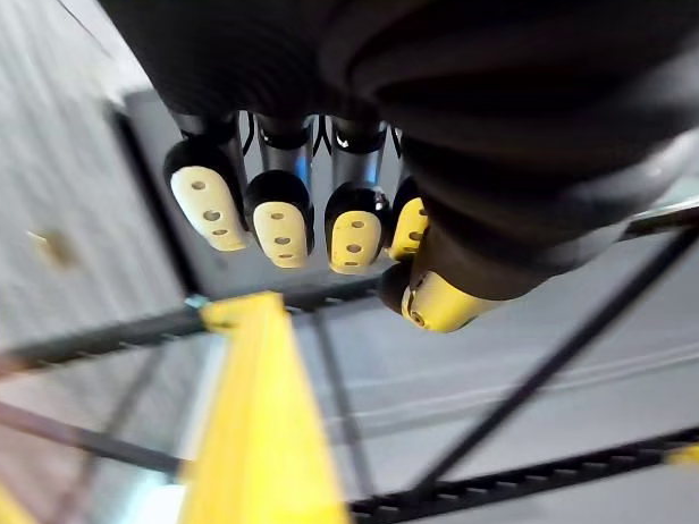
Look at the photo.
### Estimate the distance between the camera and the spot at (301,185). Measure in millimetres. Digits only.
112

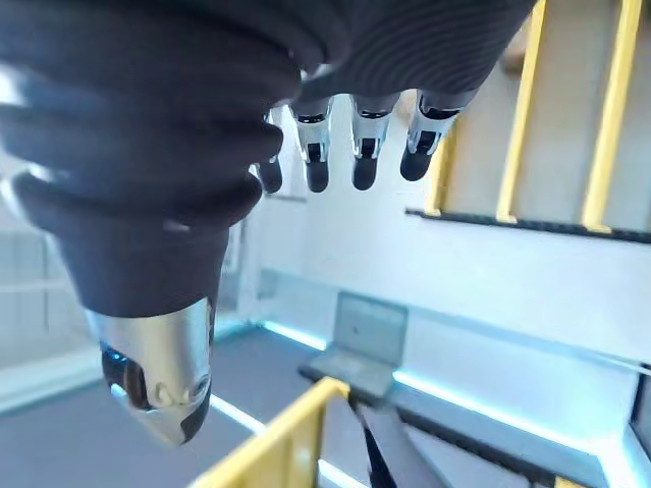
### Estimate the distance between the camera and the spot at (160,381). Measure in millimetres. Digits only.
119

